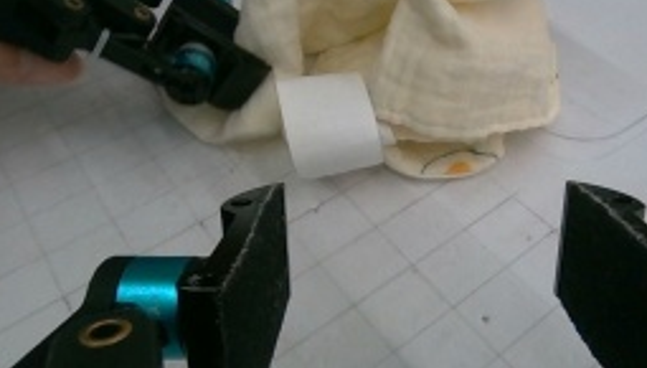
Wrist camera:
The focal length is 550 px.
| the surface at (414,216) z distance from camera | 191 millimeters |
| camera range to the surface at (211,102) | 211 millimeters |
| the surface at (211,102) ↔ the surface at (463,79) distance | 93 millimeters |
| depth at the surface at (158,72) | 192 millimeters |
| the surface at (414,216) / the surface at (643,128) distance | 104 millimeters |
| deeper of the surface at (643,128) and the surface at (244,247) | The surface at (643,128) |
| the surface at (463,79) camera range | 179 millimeters |
